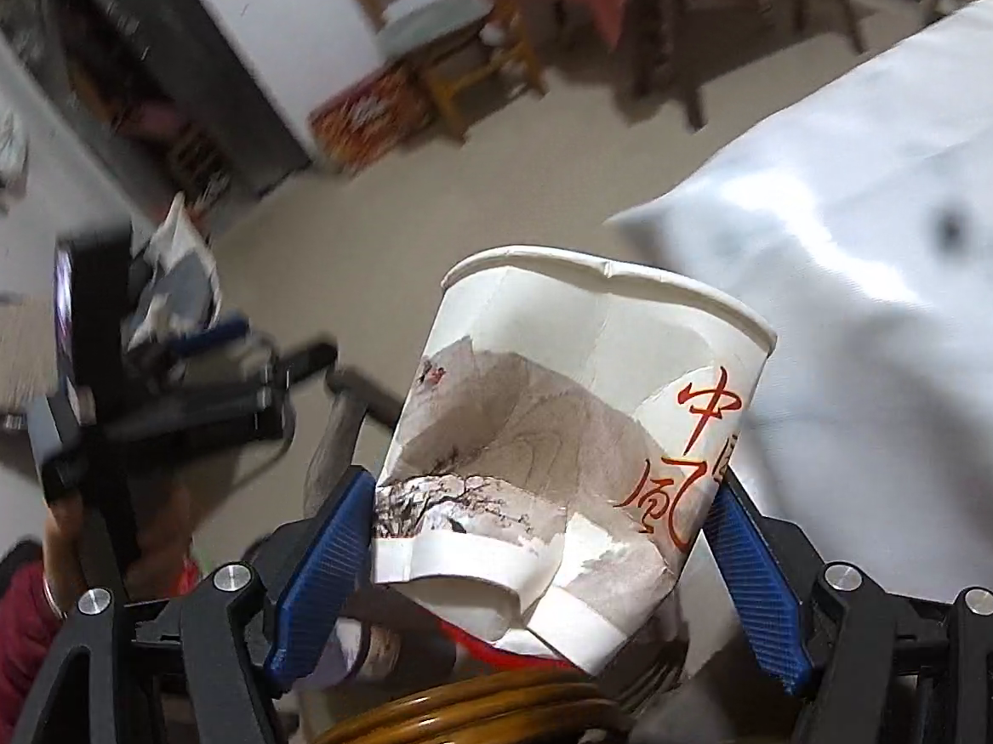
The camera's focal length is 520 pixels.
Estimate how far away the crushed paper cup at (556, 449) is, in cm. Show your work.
Physical span: about 6.4 cm
Edges: (408, 395), (709, 505)
Span in pixels = sqrt((709 - 408)^2 + (505 - 395)^2) = 320 px
Depth = focal length * physical span / span in pixels = 520 * 6.4 / 320 = 10.4 cm
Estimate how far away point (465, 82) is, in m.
1.60
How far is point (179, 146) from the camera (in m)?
2.26
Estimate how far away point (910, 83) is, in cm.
18.5
